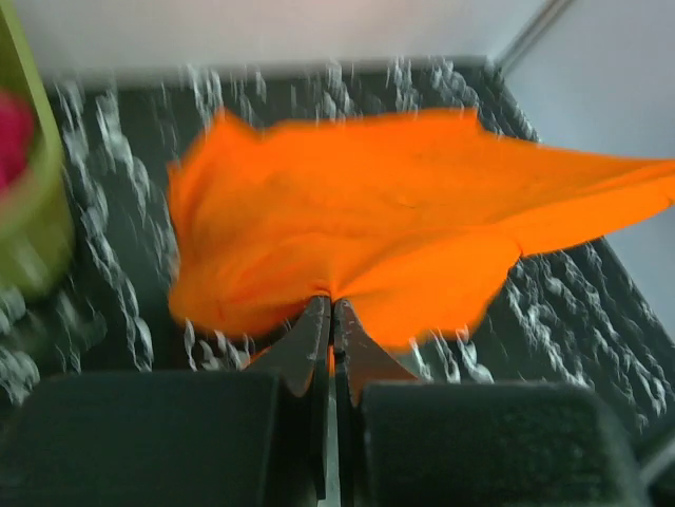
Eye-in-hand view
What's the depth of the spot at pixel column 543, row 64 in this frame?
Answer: 81.2 centimetres.
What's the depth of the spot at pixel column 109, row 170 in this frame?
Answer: 49.6 centimetres.
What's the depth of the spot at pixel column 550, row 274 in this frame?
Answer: 67.1 centimetres.
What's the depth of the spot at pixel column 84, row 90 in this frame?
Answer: 51.8 centimetres.
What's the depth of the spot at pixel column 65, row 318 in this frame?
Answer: 41.2 centimetres.
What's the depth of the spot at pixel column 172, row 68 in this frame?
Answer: 54.5 centimetres.
